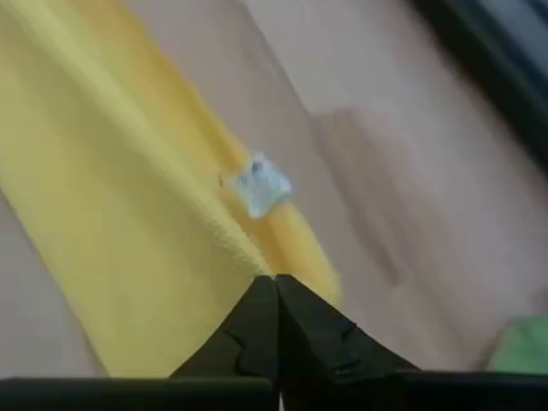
- distance camera to point <433, 176>: 0.209 m
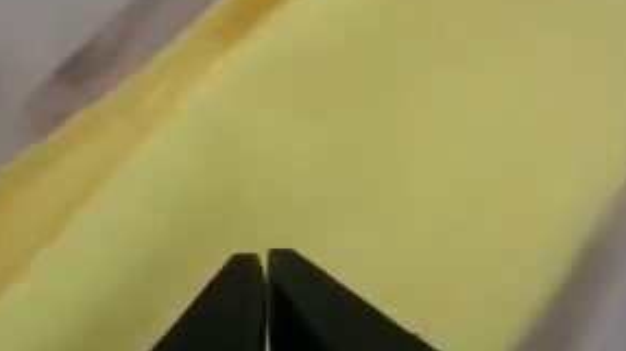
- distance camera to point <162, 214>: 0.153 m
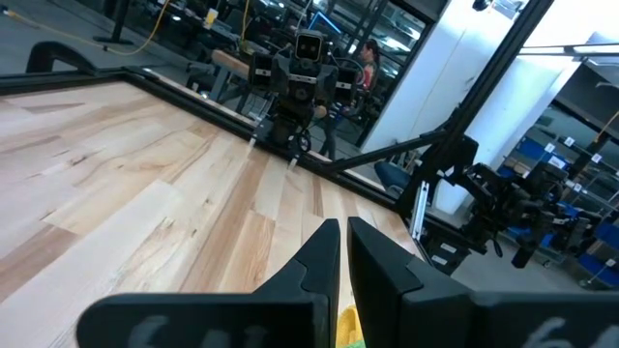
- distance camera to point <432, 87>: 4.093 m
